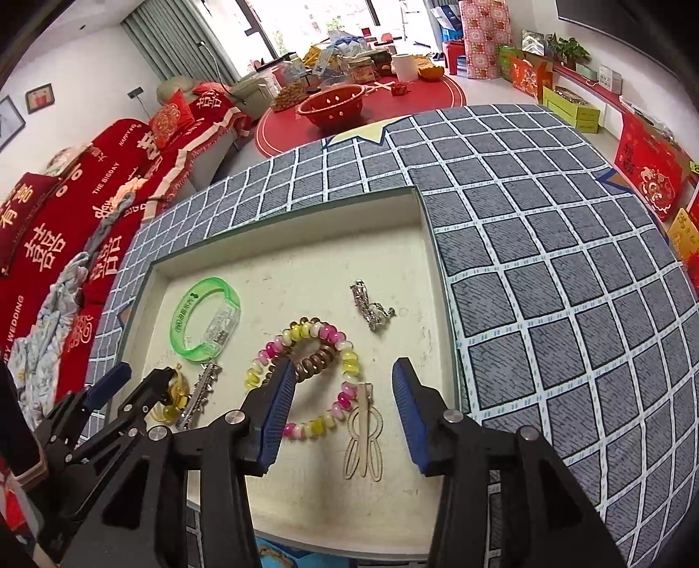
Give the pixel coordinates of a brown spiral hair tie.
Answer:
[316, 361]

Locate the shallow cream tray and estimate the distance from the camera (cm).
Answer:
(306, 262), 20.5 cm

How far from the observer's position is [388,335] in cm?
15.7

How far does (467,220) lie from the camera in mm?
179

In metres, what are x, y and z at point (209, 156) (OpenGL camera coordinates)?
(-0.823, 0.886, -1.358)

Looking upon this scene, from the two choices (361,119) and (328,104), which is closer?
(361,119)

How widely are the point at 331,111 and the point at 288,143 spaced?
15.9 cm

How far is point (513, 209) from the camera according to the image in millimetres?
170

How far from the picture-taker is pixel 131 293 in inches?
12.09

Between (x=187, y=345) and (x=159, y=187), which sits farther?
(x=159, y=187)

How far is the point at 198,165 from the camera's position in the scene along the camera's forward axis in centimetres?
122.9

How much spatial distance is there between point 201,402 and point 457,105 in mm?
737

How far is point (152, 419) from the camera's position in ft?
0.602

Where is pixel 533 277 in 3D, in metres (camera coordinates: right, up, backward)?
(0.124, 0.014, -0.141)

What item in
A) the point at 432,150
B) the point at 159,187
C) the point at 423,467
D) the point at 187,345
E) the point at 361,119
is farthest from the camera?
the point at 159,187

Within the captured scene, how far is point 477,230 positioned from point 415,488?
17.1cm

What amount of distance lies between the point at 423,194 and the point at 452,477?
8.11 inches

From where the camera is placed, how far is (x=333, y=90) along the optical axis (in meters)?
0.579

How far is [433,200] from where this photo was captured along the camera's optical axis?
0.199 m
